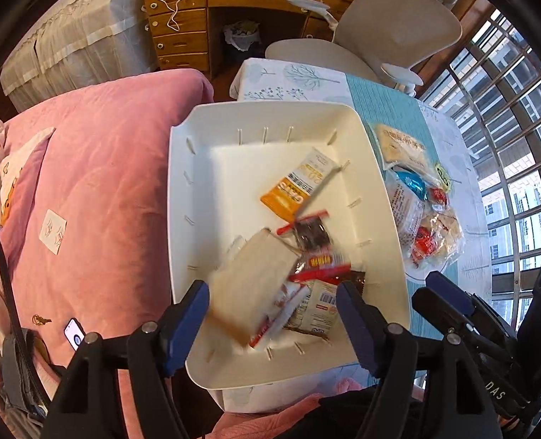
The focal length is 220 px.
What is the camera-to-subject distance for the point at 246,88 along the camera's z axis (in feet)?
1.20

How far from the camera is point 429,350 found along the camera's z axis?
61 mm

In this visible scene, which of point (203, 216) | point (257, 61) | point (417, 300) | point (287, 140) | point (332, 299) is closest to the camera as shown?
point (417, 300)

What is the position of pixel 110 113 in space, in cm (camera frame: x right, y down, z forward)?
(-46.0, -31.1, 44.9)

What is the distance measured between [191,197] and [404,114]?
1.654 feet

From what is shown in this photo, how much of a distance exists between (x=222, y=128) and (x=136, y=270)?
1.068 ft

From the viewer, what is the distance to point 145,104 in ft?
1.50

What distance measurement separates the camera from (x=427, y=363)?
0.06 m

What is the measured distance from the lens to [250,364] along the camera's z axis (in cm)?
20.9

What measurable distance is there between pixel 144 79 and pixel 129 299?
619mm

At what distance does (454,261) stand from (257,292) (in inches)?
16.18

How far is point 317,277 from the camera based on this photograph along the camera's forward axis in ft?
0.85

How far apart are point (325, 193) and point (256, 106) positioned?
0.16 metres

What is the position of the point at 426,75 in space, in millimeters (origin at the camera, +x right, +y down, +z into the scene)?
(715, -678, 649)

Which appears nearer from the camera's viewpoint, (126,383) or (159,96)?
(126,383)

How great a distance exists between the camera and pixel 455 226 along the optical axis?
27.9cm

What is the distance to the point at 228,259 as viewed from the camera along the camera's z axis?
0.27 m

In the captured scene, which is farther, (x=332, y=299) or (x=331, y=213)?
(x=331, y=213)

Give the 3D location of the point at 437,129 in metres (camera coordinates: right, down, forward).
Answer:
(0.449, -0.250, 0.425)

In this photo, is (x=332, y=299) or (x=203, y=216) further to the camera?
(x=203, y=216)

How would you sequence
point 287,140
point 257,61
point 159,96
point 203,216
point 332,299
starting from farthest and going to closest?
point 159,96 > point 257,61 > point 287,140 > point 203,216 > point 332,299

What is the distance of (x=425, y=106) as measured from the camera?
445mm

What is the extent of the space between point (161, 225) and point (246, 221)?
9.97 inches
